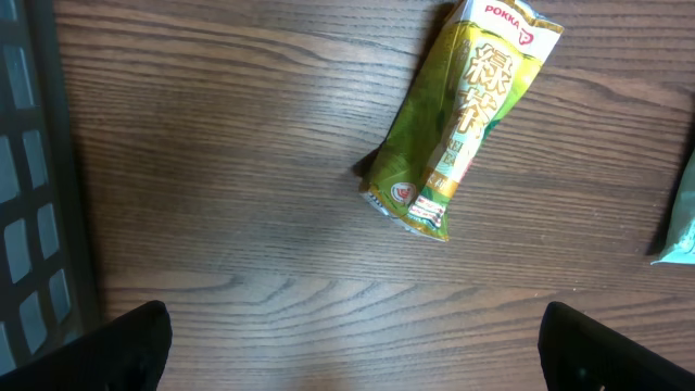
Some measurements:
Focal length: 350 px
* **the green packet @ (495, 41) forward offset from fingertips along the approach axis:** 4.6 inches
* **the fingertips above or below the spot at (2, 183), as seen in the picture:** below
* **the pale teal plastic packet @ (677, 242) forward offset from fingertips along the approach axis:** 6.0 inches
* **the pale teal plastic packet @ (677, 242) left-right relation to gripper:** right
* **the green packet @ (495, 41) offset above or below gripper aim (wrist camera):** up 2.6 inches
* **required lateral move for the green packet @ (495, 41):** right
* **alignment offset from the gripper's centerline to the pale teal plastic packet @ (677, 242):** right 9.8 inches and down 3.0 inches
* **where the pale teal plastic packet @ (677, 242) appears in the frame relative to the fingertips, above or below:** above
